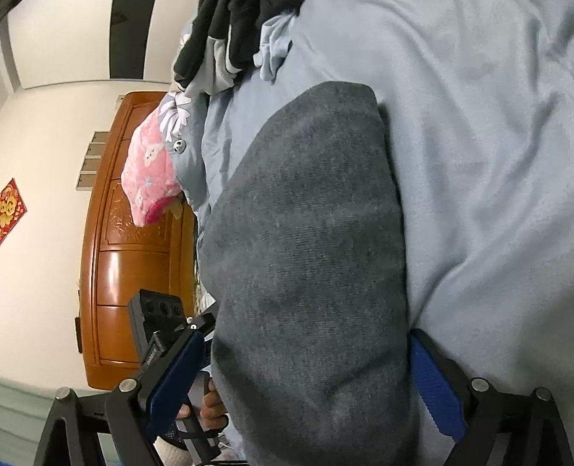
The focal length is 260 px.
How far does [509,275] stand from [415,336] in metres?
0.046

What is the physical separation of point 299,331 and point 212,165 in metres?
0.412

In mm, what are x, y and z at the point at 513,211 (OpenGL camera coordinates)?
(74, 10, -60)

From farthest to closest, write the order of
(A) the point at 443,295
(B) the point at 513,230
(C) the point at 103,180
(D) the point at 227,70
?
1. (C) the point at 103,180
2. (D) the point at 227,70
3. (A) the point at 443,295
4. (B) the point at 513,230

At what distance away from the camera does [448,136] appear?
8.1 centimetres

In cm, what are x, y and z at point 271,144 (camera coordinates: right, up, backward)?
(-0.7, 3.9, -10.9)

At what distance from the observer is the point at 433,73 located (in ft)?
0.267

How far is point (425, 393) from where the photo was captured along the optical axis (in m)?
0.073

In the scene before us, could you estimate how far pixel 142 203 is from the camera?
688 millimetres

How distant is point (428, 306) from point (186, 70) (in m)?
0.461

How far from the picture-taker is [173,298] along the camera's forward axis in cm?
32.2

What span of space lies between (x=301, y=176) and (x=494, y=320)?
0.293 feet

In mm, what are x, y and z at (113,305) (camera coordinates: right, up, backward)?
(-847, -324, -1004)

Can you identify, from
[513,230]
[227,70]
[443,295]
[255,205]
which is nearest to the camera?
[513,230]

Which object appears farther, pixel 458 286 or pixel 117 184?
pixel 117 184

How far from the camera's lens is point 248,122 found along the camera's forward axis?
32.3 cm

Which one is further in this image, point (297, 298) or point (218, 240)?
point (218, 240)

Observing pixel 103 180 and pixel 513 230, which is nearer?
pixel 513 230

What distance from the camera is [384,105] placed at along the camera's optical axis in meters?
0.109

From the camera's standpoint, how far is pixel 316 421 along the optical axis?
0.264 feet

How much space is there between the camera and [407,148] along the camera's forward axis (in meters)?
0.098

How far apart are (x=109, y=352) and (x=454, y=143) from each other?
4.590 feet

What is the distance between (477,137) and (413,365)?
0.306 feet
